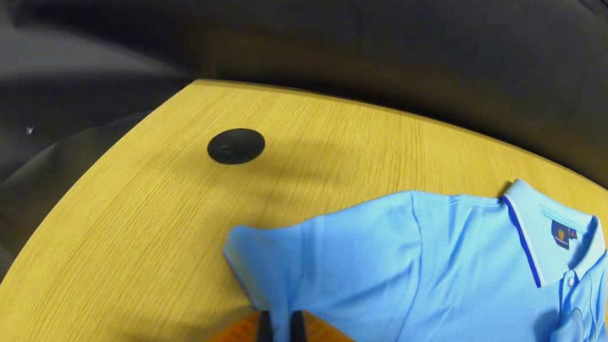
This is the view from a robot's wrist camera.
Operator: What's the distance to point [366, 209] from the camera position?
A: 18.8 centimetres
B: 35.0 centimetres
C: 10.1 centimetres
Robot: A
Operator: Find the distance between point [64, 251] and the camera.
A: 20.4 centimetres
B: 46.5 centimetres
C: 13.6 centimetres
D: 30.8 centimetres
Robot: C
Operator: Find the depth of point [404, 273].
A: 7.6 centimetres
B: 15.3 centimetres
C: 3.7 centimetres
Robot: B
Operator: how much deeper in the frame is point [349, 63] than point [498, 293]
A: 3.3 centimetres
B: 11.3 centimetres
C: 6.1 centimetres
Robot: B
